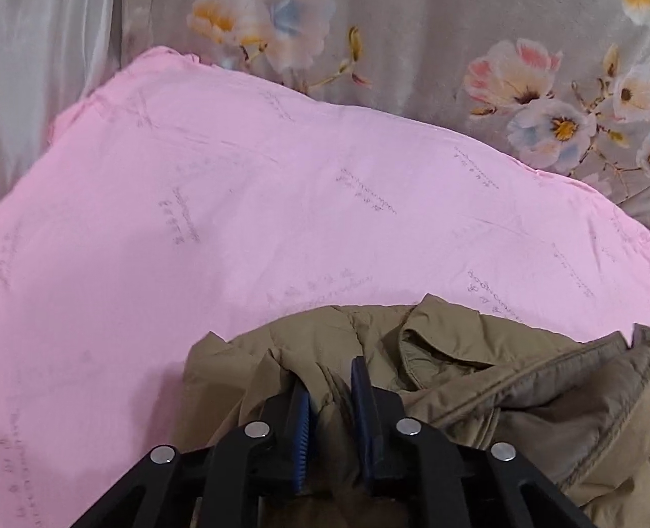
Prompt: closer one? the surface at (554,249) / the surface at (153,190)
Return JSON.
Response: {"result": "surface at (153,190)"}

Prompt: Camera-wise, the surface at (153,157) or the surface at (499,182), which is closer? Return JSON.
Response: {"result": "surface at (153,157)"}

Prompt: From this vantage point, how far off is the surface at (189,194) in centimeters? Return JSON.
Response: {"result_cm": 28.5}

